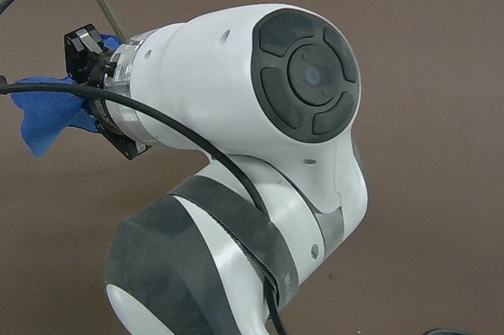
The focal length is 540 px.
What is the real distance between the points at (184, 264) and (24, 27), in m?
0.722
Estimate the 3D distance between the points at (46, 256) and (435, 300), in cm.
61.0
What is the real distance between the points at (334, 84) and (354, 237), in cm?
60.8
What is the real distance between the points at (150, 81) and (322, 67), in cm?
11.5
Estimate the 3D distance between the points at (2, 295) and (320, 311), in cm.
48.9
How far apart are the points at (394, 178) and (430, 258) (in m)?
0.136
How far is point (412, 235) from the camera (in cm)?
84.3
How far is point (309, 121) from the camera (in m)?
0.269
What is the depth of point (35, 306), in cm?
82.8
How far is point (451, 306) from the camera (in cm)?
82.8
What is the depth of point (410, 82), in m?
0.872
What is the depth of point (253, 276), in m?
0.292
